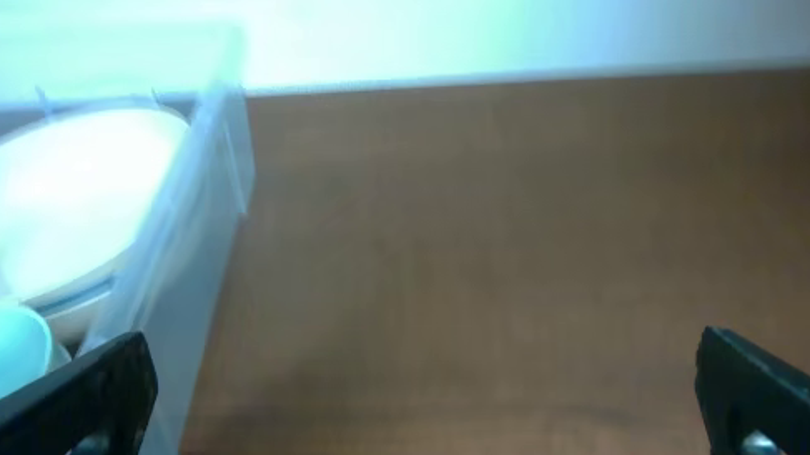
Operator: The bowl at 15,231 is to the right of the end effector, true?
Robot: Nope
Operator: What depth would a depth sensor at the camera report for the bowl at 15,231?
Robot: 40.6 cm
